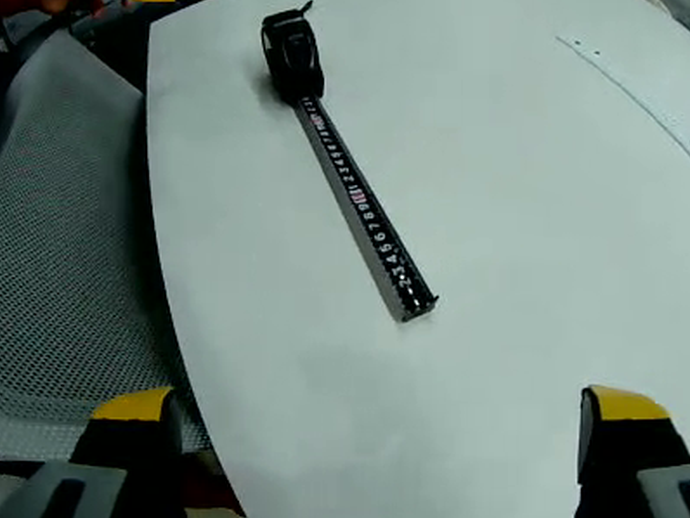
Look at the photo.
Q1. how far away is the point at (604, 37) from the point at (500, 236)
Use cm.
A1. 49.1

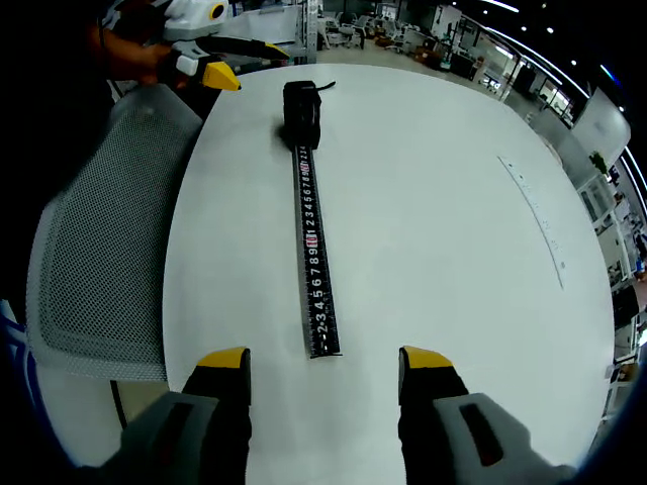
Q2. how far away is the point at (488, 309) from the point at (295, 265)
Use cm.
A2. 21.8

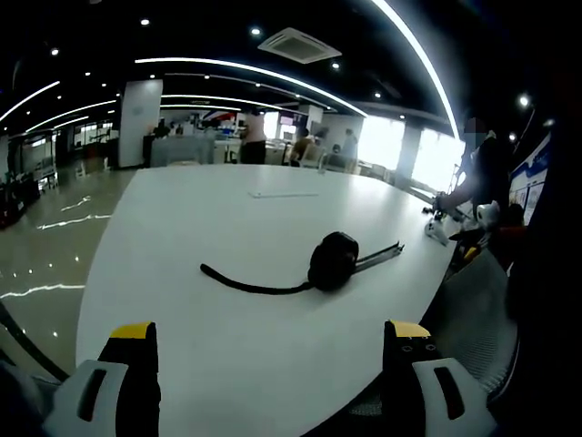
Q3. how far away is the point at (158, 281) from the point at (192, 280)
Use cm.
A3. 5.6

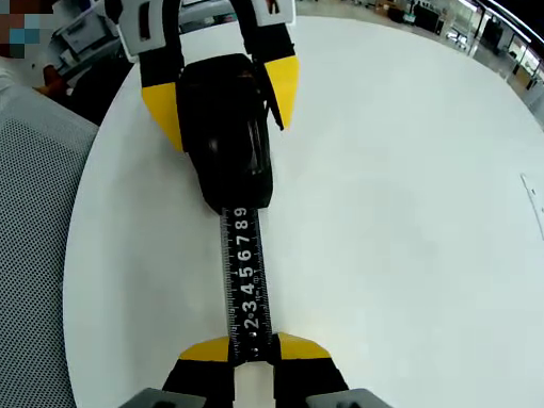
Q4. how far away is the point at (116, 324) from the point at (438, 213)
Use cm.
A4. 26.4

